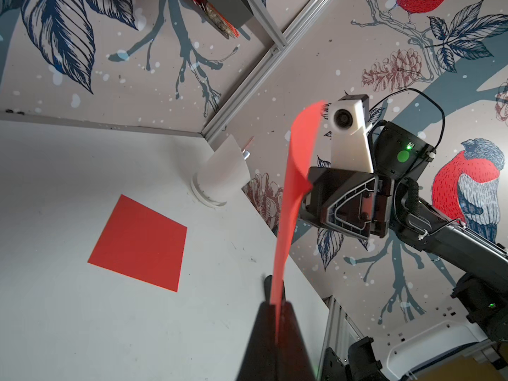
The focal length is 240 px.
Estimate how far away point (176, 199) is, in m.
0.569
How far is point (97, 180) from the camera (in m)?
0.441
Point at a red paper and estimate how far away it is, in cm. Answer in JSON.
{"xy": [139, 245], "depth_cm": 42.4}
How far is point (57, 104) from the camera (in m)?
0.478
